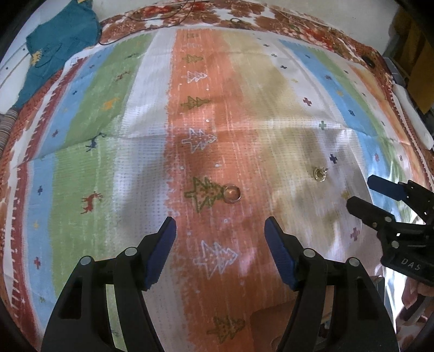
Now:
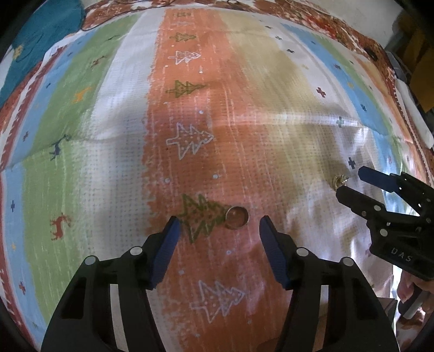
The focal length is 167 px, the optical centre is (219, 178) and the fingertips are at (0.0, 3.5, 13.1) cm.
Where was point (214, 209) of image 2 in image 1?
[216, 188]
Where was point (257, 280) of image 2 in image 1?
[248, 245]
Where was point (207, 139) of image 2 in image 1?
[212, 139]
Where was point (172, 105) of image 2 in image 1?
[186, 115]
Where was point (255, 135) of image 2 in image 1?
[248, 137]
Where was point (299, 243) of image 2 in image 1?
[284, 221]
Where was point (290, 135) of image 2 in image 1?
[276, 137]
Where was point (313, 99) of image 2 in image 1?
[298, 108]
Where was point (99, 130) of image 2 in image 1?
[129, 131]
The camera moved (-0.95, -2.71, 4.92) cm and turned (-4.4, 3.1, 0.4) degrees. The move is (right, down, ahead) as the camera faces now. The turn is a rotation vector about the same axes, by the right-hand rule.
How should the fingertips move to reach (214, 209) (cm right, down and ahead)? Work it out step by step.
In image 1: (216, 188)
Lens distortion: small
Without the rotation = (216, 188) rotated by (4.4, -3.1, -0.4) degrees = (207, 175)
Shift in y = 175 − 209 = -34 px
Pixels from centre = 175 − 178 = -3 px
Depth = (focal length × move down − pixels from centre × move ahead) / shift = (167 × (-2.71) − (-3) × 4.92) / (-34) = (-452.57 − (-14.76)) / (-34) = -437.81 / (-34) = 12.9 cm
Right of the camera = (x − centre x) × depth / focal length = (214 − 219) × 12.9 / 167 = -0.4 cm
Down from the camera = (y − centre y) × depth / focal length = (209 − 178) × 12.9 / 167 = 2.4 cm
Offset = (right, down, depth) − fingertips = (-0.4, 2.4, 12.9) − (0.0, 3.5, 13.1) = (-0.4, -1.1, -0.2) cm
Would closing now pinch that exact spot? maybe
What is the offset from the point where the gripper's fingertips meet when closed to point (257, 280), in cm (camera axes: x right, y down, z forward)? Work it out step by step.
In image 1: (248, 245)
Lens distortion: too large to triangulate
Estimated depth ≈ 11.3 cm
Right of the camera ≈ 3.0 cm
Down from the camera ≈ 8.2 cm
Offset = (right, down, depth) − fingertips = (3.0, 8.2, 11.3) − (0.0, 3.5, 13.1) = (3.0, 4.7, -1.8) cm
Would closing now pinch that exact spot? no
